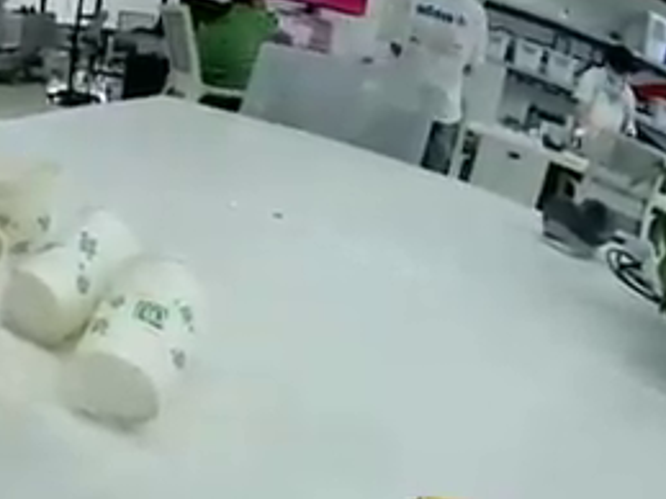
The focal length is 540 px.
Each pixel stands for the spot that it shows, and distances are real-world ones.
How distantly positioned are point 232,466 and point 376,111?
107.0 cm

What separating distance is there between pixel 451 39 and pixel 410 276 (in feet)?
6.81

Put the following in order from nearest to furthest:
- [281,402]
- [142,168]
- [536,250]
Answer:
[281,402] → [142,168] → [536,250]

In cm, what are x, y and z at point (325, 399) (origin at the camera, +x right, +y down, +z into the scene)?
(-0.2, 9.5, 34.1)

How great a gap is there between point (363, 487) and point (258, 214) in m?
0.40

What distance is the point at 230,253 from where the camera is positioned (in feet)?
1.66

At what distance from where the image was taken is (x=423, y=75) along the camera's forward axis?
2.42 m

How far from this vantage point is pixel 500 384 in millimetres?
425

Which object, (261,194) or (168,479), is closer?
(168,479)

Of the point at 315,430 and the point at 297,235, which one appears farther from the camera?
the point at 297,235

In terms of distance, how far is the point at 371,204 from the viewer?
81.4 centimetres

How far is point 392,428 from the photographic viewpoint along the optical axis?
0.34m

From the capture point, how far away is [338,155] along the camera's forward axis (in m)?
1.10

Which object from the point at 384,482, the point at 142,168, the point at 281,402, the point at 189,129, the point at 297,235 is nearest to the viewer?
the point at 384,482

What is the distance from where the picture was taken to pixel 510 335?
51.9 centimetres

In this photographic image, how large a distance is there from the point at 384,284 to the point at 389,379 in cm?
16.8

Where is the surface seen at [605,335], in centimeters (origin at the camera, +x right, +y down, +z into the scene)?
(33.9, 9.9, 59.7)

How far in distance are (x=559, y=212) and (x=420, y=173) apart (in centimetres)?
34.0

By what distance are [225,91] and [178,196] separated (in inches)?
67.28

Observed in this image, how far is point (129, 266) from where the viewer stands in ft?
0.99

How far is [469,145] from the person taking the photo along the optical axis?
2.96m

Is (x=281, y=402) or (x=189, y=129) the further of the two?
(x=189, y=129)

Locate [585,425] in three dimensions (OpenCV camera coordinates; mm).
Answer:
(218, 138, 401)
